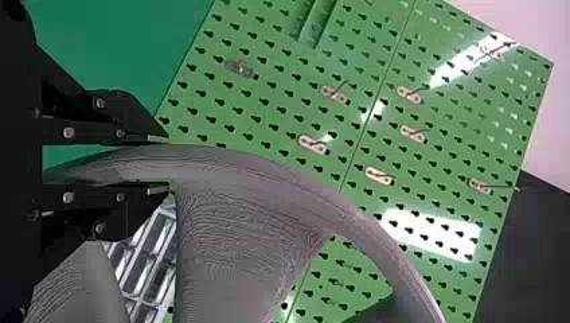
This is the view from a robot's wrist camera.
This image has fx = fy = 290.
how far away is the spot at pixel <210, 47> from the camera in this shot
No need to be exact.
72 cm
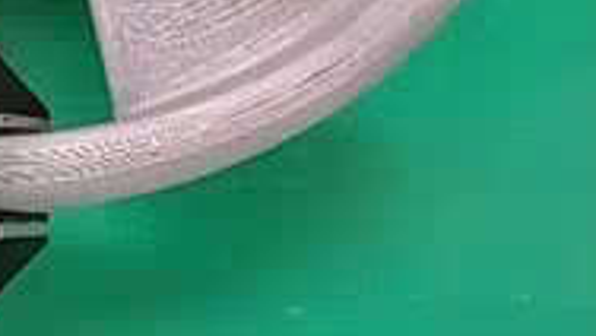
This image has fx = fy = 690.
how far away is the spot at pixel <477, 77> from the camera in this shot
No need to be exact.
34 cm
